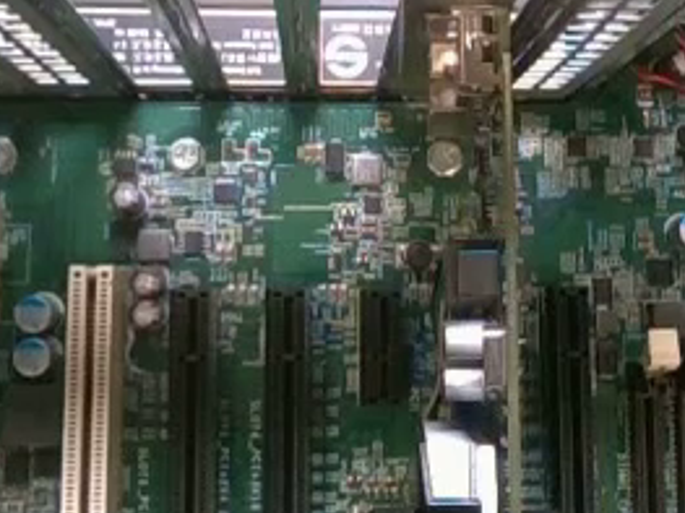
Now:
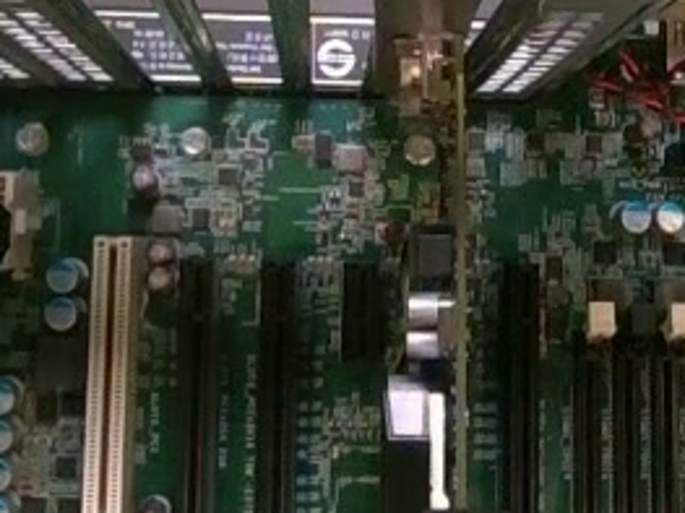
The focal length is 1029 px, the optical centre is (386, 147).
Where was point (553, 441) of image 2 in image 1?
[608, 493]
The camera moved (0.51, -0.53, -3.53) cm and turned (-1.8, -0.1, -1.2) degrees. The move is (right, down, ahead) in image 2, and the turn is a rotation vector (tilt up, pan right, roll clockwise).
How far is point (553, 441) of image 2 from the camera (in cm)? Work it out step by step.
Match in image 1: (608, 493)
Lens distortion: small
Without the rotation = (608, 493) rotated by (1.8, 0.1, 1.2) degrees = (601, 462)
Shift in x = 601 − 553 = 48 px
Pixels from centre = 601 − 386 = 215 px
Depth = (focal length × move right − pixels from centre × move ahead) ÷ shift = (1029 × 0.51 − 215 × (-3.53)) ÷ 48 = (524.79 − (-758.95)) ÷ 48 = 1283.74 ÷ 48 = 26.7 cm
